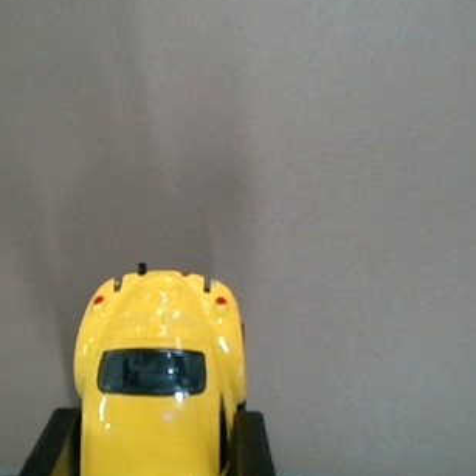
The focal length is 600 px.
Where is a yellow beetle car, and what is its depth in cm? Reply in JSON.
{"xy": [160, 341], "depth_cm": 14.2}
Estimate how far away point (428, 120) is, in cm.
18.6
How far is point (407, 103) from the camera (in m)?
0.186
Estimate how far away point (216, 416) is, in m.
0.143
